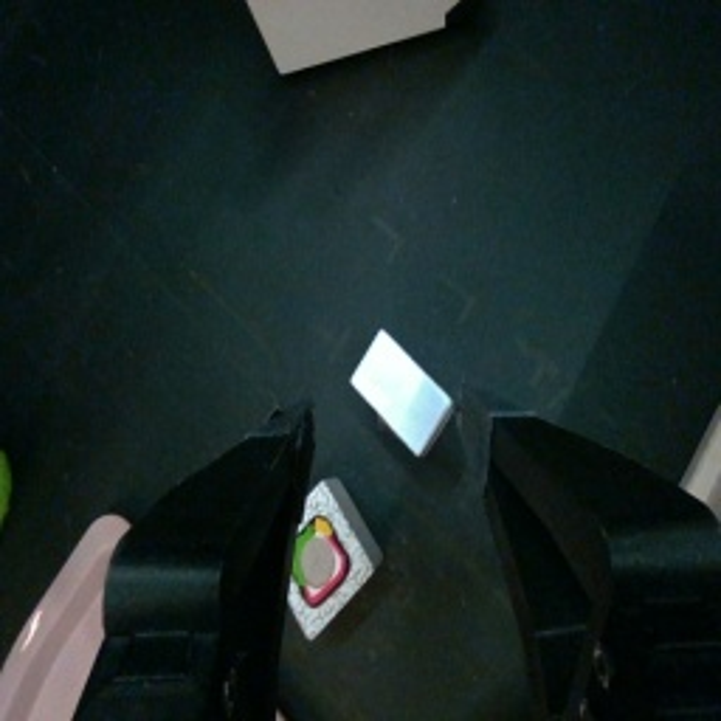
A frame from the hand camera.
Can you tell me which is farther away, the black table at pixel (170, 254) or point (618, 471)? Reply in plain English.

That's the black table at pixel (170, 254).

Need to know how much deeper point (21, 409) is than the white block at pixel (404, 390). Reply in plain English.

3.9 inches, approximately.

From the camera, how far is point (421, 161)? Reply in plain English.

The camera is 9.2 inches from point (421, 161).

How much distance separates the camera from point (322, 204)? Reply in plain English.

9.6 inches or so.

Give me the depth of point (342, 626). Reply in plain English.

8.3 inches.

Estimate the distance from the camera to point (421, 435). Reply in plain English.

Approximately 6.9 inches.

